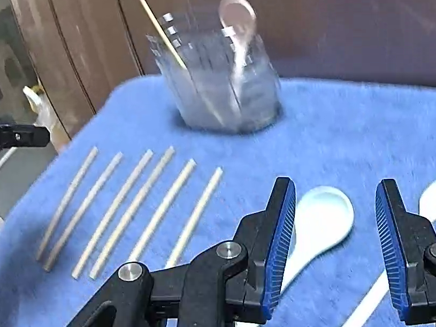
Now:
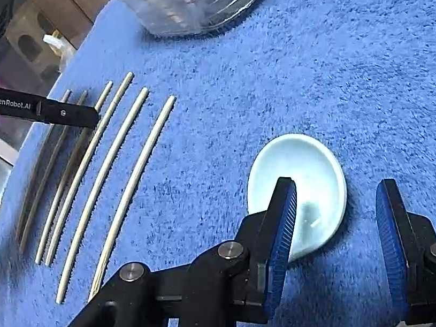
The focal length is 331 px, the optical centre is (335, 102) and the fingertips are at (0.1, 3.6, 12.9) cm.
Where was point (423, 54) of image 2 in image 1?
[381, 157]
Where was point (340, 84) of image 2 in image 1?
[336, 171]
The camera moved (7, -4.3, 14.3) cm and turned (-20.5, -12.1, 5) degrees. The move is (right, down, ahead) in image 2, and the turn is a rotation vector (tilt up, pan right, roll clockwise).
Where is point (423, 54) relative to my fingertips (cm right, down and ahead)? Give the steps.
In image 1: (381, 157)
Lens distortion: small
With the camera's turn undone = (381, 157) rotated by (20.5, 12.1, -5) degrees = (456, 29)
Parallax in x = 456 - 423 = 33 px
Pixels from centre = 456 - 335 = 121 px
Depth = (focal length * move right - pixels from centre * move ahead) / parallax = (331 * 7 - 121 * 14.3) / 33 = (2317 - 1730.3) / 33 = 586.7 / 33 = 17.8 cm
Right of the camera ~ 5.0 cm
Down from the camera ~ -2.7 cm
From the fingertips = (right, down, depth) - fingertips = (5.0, -2.7, 17.8) - (0.1, 3.6, 12.9) = (4.9, -6.3, 4.9) cm
Between the fingers? no
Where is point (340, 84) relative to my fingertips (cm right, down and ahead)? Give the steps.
In image 1: (336, 171)
Lens distortion: small
With the camera's turn undone = (336, 171) rotated by (20.5, 12.1, -5) degrees = (408, 48)
Parallax in x = 408 - 340 = 68 px
Pixels from centre = 408 - 335 = 73 px
Depth = (focal length * move right - pixels from centre * move ahead) / parallax = (331 * 7 - 73 * 14.3) / 68 = (2317 - 1043.9) / 68 = 1273.1 / 68 = 18.7 cm
Right of the camera = (x - centre x) * depth / focal length = (340 - 335) * 18.7 / 331 = 0.3 cm
Down from the camera = (y - centre y) * depth / focal length = (84 - 102) * 18.7 / 331 = -1.0 cm
From the fingertips = (right, down, depth) - fingertips = (0.3, -1.0, 18.7) - (0.1, 3.6, 12.9) = (0.2, -4.6, 5.8) cm
Between the fingers? no
